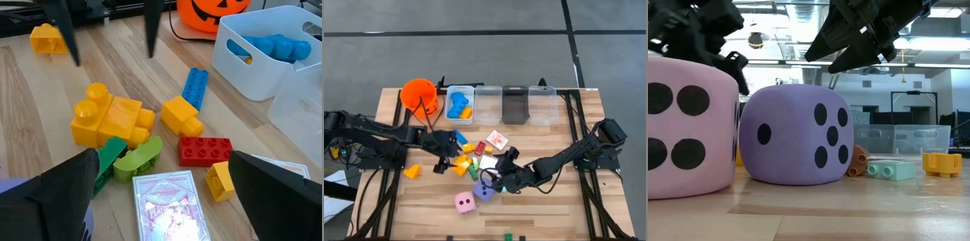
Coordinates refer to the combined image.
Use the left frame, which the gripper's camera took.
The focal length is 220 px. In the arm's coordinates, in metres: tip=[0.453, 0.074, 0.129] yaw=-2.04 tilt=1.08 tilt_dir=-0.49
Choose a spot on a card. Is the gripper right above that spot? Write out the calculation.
Card: pixel (171, 200)
Spot straight below the gripper: (148, 229)
Error right in the image ≈ 0.023 m
Error up in the image ≈ 0.028 m
Image right, in the arm's axes = (cos(yaw), sin(yaw)) = (cos(-2.04), sin(-2.04)) = (-0.452, -0.892)
Image up, in the arm's axes = (-sin(yaw), cos(yaw)) = (0.892, -0.452)
Move = error right × image right + error up × image up = 0.023 × (-0.452, -0.892) + 0.028 × (0.892, -0.452) = (0.015, -0.033) m
Target = tip + move = (0.453, 0.074) + (0.015, -0.033) = (0.468, 0.041) m
Length of the move = √(0.015² + (-0.033)²) = 0.036 m
Lined up (within 0.02 m)? 0.036 ≥ 0.02, so no
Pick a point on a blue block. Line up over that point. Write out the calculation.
Blue block: pixel (195, 87)
Spot straight below the gripper: (148, 229)
Error right in the image ≈ 0.076 m
Error up in the image ≈ 0.212 m
Image right, in the arm's axes = (cos(yaw), sin(yaw)) = (cos(-2.04), sin(-2.04)) = (-0.452, -0.892)
Image up, in the arm's axes = (-sin(yaw), cos(yaw)) = (0.892, -0.452)
Move = error right × image right + error up × image up = 0.076 × (-0.452, -0.892) + 0.212 × (0.892, -0.452) = (0.155, -0.164) m
Target = tip + move = (0.453, 0.074) + (0.155, -0.164) = (0.608, -0.090) m
Length of the move = √(0.155² + (-0.164)²) = 0.226 m
Lined up before the move (within 0.02 m)? 0.226 ≥ 0.02, so no
